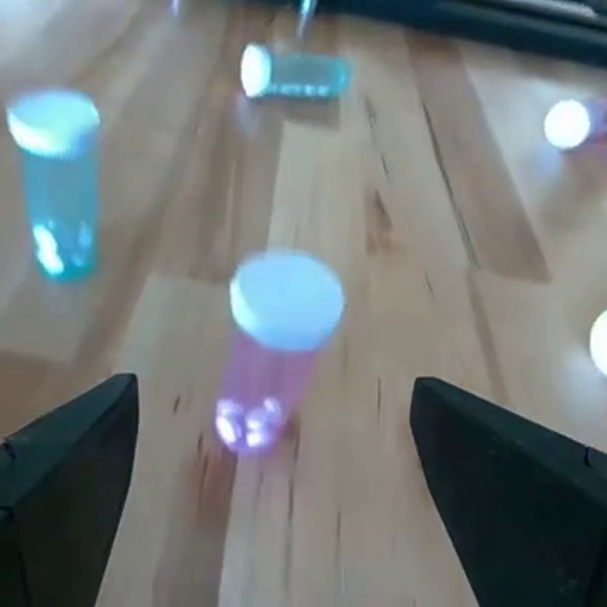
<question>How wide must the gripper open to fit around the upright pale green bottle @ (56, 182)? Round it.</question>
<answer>about 1 inch</answer>
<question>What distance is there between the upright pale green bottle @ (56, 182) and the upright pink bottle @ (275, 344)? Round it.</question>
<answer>about 4 inches</answer>
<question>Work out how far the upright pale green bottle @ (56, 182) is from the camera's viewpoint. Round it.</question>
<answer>about 7 inches</answer>
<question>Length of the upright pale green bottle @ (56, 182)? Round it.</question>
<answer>about 3 inches</answer>
